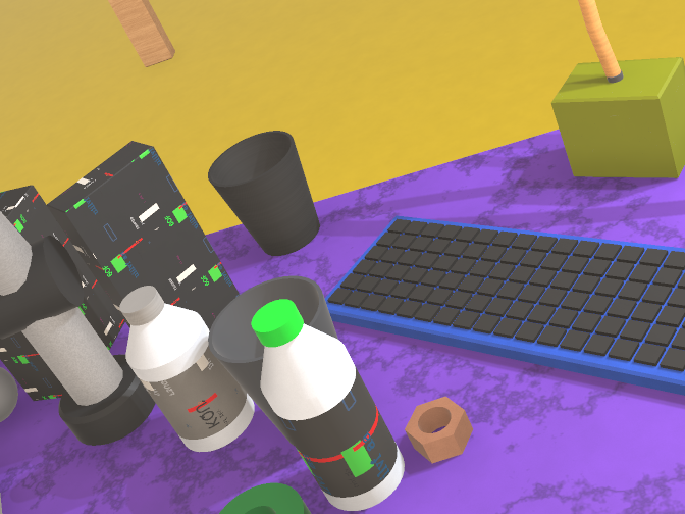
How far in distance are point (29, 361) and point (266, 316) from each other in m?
0.370

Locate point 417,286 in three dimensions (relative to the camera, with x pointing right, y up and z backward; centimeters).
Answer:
(6.2, -2.4, -84.0)

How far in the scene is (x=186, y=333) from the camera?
76.1cm

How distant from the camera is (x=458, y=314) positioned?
0.794 m

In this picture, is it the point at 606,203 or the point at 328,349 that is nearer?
the point at 328,349

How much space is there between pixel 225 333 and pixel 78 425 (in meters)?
0.183

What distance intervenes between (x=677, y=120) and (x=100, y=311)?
0.550m

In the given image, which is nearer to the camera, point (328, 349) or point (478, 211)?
point (328, 349)

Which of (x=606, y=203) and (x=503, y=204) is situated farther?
(x=503, y=204)

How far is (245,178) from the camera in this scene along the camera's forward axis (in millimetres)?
1007

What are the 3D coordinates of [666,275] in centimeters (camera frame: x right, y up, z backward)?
(23.5, -1.4, -73.4)

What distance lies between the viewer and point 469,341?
76.9 cm

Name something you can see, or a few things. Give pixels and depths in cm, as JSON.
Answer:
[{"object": "bottle", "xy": [326, 409], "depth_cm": 64.4}, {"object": "cup", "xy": [268, 195], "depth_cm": 93.8}, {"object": "box", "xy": [143, 234], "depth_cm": 84.0}]

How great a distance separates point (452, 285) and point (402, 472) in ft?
0.588

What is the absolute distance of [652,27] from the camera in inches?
98.71

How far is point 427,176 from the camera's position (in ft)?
3.281

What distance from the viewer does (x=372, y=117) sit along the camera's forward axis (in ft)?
8.869

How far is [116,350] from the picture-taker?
97.2 cm
